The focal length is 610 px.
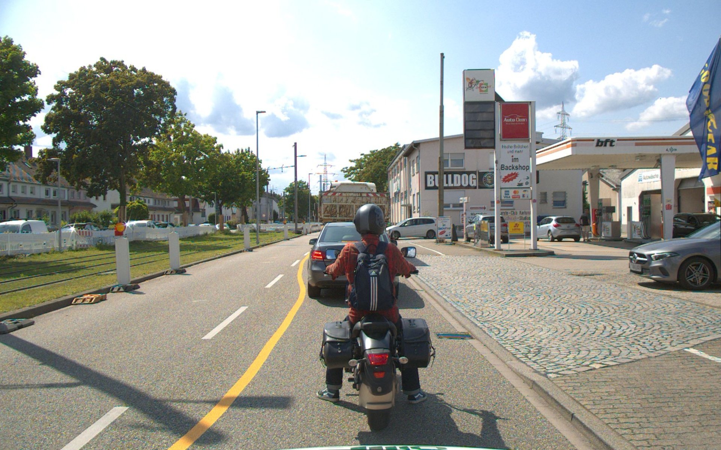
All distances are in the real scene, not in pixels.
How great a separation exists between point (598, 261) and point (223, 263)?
42.8 feet

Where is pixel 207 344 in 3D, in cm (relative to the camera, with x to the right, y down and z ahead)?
(-197, 146, 753)

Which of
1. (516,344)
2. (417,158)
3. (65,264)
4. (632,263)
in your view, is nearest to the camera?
(516,344)

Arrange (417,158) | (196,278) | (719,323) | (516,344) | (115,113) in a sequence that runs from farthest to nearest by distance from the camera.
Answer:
(417,158) → (115,113) → (196,278) → (719,323) → (516,344)

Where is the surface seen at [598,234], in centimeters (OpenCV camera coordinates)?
(1422, 75, 3723)

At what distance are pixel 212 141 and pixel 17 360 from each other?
5577 centimetres

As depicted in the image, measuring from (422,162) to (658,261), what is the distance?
37860 millimetres

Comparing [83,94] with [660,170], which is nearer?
[660,170]

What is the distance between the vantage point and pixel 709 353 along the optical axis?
21.5 ft

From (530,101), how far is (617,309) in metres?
17.4

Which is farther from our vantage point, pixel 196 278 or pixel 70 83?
pixel 70 83

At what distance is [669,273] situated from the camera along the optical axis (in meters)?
12.1

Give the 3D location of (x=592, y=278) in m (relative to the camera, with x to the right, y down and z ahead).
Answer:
(5.39, 1.30, 14.45)

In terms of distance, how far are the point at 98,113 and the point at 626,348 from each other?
1610 inches

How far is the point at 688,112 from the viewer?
16518 mm

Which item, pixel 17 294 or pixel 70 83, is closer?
pixel 17 294

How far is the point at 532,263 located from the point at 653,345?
12.3 m

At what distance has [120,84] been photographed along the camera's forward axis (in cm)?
3898

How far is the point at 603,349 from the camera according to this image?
6.98 metres

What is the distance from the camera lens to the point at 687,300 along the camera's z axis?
1034 cm

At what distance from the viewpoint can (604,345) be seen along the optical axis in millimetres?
7288

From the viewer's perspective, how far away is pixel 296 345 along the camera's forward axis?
752 cm

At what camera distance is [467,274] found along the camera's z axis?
54.2 feet
